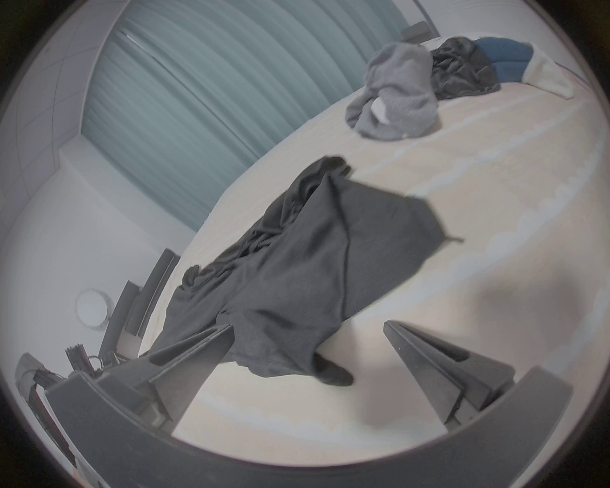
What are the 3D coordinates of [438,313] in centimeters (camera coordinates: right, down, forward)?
(7.3, 3.7, 7.0)

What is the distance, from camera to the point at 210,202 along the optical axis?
1800 mm

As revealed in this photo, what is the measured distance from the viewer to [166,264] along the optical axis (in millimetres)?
1816

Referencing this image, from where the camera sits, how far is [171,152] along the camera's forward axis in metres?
1.280

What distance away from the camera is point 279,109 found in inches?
41.37

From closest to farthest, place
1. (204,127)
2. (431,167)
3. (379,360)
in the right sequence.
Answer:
(379,360)
(431,167)
(204,127)

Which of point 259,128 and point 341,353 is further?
point 259,128

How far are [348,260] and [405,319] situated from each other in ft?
0.182

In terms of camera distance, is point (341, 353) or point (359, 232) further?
point (359, 232)

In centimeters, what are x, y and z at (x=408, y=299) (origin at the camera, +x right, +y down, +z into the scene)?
(6.2, 3.3, 8.5)

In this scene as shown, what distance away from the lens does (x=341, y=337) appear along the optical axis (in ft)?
0.318

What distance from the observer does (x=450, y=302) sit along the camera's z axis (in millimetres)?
69

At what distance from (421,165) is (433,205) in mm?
60

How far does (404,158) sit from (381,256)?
0.129m

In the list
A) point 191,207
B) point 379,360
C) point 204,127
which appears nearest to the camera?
point 379,360

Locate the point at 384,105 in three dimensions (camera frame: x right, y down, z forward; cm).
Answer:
(11.1, -19.3, 17.1)

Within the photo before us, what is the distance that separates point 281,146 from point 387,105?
75.2 cm

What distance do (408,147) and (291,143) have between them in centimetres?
62.2

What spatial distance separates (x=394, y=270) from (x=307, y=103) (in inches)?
55.74

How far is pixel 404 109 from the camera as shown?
146mm

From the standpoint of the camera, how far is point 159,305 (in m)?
0.587

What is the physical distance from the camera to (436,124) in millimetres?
149

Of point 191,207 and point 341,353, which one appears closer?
point 341,353
